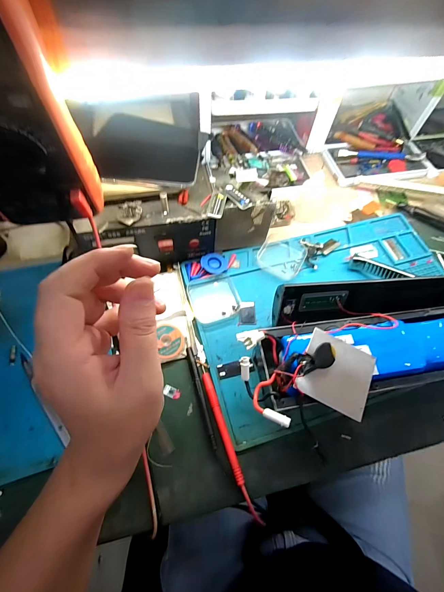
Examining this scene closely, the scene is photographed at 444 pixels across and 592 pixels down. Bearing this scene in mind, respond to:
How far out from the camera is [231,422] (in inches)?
11.51

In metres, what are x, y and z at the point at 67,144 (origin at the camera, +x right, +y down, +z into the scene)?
(-0.105, -0.103, 0.183)

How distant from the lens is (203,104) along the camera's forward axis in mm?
404

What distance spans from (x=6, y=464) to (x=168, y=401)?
17.2 cm

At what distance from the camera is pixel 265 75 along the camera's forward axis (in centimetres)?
41.5

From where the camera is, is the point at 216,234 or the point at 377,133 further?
the point at 377,133

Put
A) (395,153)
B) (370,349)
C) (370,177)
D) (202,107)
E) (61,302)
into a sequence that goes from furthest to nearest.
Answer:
(395,153)
(370,177)
(202,107)
(370,349)
(61,302)

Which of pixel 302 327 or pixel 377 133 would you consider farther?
pixel 377 133

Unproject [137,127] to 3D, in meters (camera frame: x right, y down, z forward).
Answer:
(-0.118, -0.234, 0.373)

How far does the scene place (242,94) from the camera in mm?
431

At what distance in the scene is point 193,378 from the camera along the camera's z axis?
30.8 cm

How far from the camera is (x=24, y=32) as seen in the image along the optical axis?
0.134 metres

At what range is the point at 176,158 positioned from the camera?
0.418 meters

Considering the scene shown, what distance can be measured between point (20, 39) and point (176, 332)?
0.860 ft

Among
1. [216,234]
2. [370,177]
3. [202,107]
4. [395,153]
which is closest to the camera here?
[216,234]

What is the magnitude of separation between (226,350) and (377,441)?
0.191 m

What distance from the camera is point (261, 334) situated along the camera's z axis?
0.268 m

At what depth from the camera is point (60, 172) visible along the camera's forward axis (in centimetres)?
20.0

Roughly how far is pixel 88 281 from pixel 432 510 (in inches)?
53.07

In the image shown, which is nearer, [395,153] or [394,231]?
[394,231]

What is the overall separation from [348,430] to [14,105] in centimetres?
39.3

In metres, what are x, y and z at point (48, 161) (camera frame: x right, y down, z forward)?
(-0.123, -0.095, 0.191)
